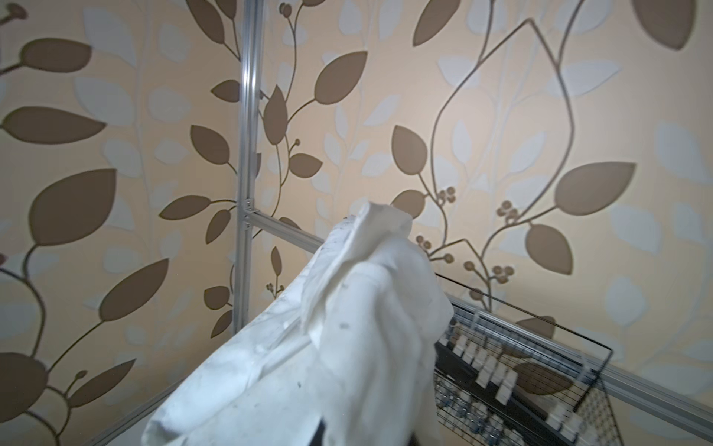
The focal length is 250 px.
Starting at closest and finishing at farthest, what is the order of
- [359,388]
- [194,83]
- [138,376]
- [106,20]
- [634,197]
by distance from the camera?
[359,388]
[634,197]
[106,20]
[194,83]
[138,376]

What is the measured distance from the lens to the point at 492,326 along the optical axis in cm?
44.4

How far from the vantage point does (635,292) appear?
1.197 ft

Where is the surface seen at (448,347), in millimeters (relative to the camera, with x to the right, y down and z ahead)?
(125, 182, 373)

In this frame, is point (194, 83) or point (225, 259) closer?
point (194, 83)

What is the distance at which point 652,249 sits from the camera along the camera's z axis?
35.0cm

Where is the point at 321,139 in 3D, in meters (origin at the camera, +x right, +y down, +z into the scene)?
(-0.102, -0.172, 0.595)

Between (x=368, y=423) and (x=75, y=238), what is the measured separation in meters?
0.673

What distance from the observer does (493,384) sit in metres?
0.330

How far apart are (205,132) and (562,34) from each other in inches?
28.44

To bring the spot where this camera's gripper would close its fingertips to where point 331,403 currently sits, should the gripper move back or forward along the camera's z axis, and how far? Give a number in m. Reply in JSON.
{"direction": "back", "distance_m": 0.030}

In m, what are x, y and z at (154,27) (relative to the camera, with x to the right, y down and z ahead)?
(-0.404, -0.341, 0.480)

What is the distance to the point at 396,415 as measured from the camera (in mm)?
65

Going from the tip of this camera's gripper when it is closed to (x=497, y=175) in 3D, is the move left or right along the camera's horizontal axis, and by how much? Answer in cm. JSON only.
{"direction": "right", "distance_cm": 22.9}

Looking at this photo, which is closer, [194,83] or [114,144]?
[114,144]

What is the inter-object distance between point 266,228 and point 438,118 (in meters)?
0.524

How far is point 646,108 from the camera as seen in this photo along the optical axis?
335 mm

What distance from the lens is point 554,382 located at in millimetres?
421

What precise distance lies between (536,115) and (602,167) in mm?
116

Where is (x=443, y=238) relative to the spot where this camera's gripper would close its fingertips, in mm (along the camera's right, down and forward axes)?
(156, -11, 389)

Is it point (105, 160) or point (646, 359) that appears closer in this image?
point (646, 359)

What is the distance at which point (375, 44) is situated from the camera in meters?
0.499

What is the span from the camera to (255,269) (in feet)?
2.567

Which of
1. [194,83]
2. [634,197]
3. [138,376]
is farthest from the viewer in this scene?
[138,376]

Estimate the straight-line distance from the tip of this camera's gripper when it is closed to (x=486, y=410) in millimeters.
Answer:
367

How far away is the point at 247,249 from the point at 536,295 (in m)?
0.738

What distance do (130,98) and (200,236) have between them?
12.77 inches
